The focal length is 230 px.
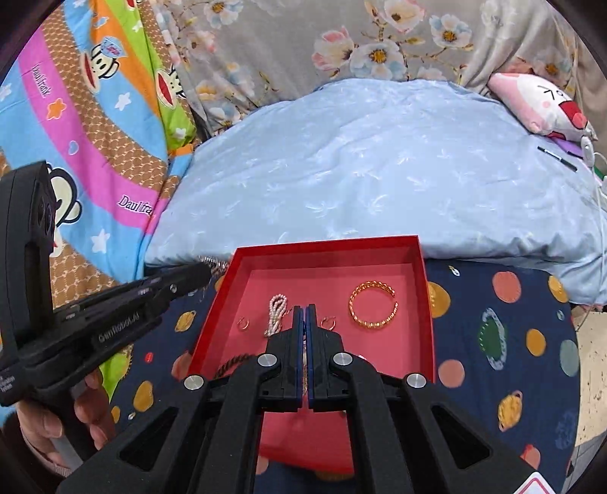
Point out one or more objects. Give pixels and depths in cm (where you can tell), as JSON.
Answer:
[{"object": "red tray", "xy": [425, 304], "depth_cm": 20.5}, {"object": "bright cartoon blanket", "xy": [76, 133]}, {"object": "pink plush pillow", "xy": [539, 103]}, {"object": "gold bangle", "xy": [374, 306]}]

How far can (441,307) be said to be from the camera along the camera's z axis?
0.755 feet

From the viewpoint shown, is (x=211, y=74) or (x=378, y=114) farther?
(x=211, y=74)

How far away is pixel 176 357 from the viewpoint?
0.28 meters

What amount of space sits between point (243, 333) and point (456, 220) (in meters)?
0.32

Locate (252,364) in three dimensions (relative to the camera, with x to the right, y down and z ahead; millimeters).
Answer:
(-19, 38, 75)

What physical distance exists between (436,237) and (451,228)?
0.03 meters

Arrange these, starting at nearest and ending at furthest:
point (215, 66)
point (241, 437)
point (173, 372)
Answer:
1. point (241, 437)
2. point (173, 372)
3. point (215, 66)

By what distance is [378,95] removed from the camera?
0.66 metres

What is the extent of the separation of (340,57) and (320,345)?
987 millimetres

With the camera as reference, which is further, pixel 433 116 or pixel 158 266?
pixel 433 116

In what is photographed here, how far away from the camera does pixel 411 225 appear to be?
28.0 cm

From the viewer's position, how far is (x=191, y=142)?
0.79m

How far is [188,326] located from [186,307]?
1.59 inches

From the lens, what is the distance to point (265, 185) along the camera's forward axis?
1.451 ft

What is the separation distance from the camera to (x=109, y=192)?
0.44 metres

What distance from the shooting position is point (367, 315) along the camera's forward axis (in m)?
0.25

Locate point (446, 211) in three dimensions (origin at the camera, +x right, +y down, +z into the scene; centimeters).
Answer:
(19.5, -6.1, 27.8)
